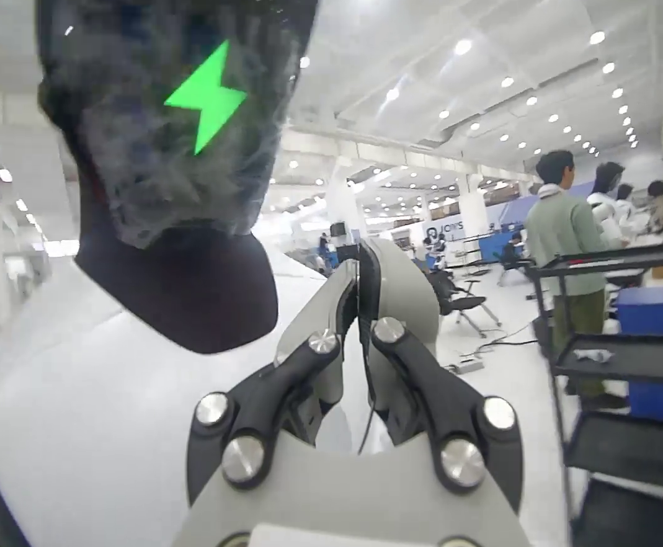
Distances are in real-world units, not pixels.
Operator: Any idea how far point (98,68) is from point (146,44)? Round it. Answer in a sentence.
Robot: distance from point (98,68) to point (146,44) is roughly 3 cm
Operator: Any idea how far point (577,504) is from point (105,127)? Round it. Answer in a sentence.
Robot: distance from point (577,504) to point (105,127) is roughly 203 cm
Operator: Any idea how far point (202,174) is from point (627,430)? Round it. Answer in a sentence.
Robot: distance from point (202,174) to point (627,430) is roughly 160 cm
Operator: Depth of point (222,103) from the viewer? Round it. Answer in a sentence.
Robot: Seen from the camera, point (222,103) lies at a depth of 18 cm.
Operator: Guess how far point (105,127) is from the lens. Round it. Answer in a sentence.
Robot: The distance between the camera and point (105,127) comes out to 16 cm.
